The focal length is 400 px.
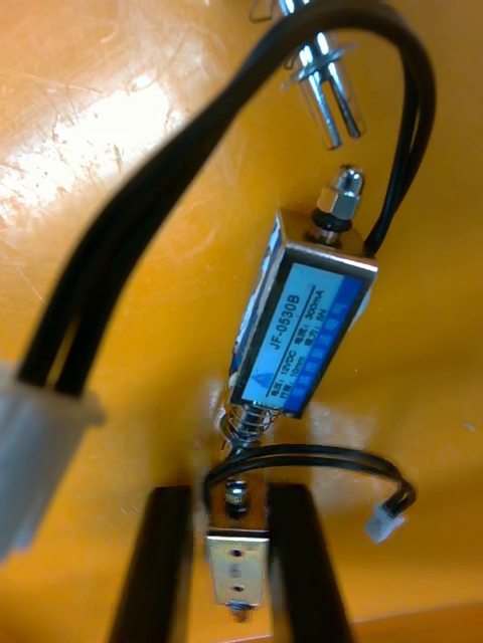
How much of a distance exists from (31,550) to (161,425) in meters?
0.070

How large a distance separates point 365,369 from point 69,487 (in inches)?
3.18

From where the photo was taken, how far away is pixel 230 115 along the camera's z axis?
5.8 cm

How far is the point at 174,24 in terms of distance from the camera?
54mm

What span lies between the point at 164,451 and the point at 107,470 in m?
0.017

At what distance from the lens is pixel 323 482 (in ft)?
0.314

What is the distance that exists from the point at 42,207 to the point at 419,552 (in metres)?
0.124

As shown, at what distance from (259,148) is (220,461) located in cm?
6.6

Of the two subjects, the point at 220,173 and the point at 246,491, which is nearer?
the point at 220,173

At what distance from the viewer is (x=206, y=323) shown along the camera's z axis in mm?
76

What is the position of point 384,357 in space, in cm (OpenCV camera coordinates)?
(3.0, 0.9, 7.7)

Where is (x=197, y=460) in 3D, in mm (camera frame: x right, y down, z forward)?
(-8, 36, 95)

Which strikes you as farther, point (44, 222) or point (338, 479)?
point (338, 479)

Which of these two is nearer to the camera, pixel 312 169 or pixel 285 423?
pixel 312 169

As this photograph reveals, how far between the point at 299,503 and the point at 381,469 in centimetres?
2.1

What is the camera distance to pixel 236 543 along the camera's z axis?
0.281ft

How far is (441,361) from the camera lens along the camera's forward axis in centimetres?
7.7

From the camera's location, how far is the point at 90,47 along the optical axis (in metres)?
0.056

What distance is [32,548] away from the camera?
0.385 feet

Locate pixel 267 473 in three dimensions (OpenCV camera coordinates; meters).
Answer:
(0.009, 0.039, 0.095)

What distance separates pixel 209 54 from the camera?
0.055 meters
